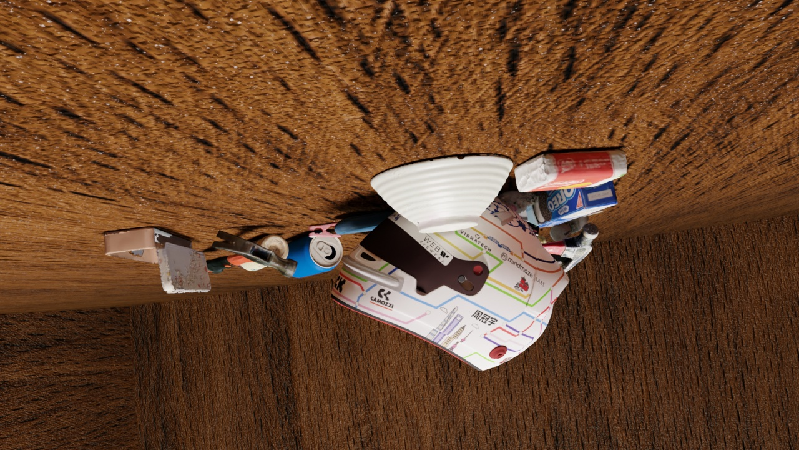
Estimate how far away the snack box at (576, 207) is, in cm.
91.4
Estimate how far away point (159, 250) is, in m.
0.867
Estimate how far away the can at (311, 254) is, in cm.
114.0
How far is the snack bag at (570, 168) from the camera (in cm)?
70.9
